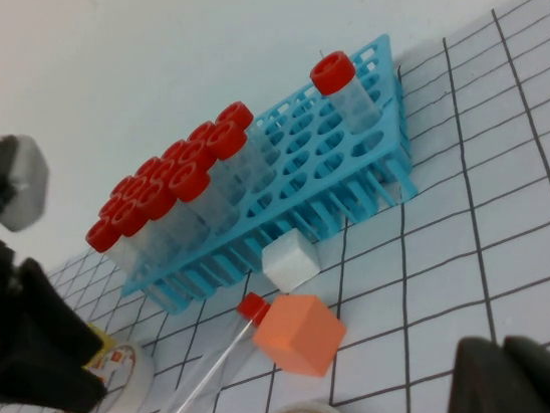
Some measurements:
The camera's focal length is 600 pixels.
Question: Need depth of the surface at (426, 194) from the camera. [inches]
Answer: 17

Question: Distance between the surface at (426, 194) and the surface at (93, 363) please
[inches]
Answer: 12

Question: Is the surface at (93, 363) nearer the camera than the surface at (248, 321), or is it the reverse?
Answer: surface at (248, 321)

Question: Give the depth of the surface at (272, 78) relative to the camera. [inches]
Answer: 25

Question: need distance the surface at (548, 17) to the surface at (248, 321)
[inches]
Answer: 13

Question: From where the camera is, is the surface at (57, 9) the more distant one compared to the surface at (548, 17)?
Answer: Yep

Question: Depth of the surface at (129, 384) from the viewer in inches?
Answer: 18

